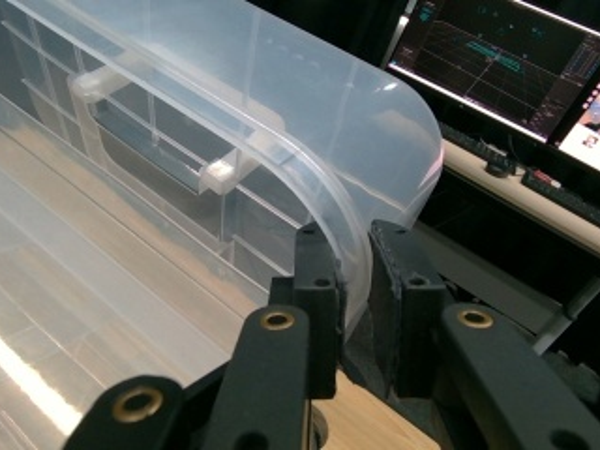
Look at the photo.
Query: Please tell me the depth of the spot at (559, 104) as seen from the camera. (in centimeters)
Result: 129.6
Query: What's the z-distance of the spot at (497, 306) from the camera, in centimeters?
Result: 153.4
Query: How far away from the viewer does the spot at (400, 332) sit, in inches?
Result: 3.1
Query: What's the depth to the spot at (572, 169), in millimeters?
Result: 1365
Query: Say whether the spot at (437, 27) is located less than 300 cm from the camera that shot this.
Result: yes
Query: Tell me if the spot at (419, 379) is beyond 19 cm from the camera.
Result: no
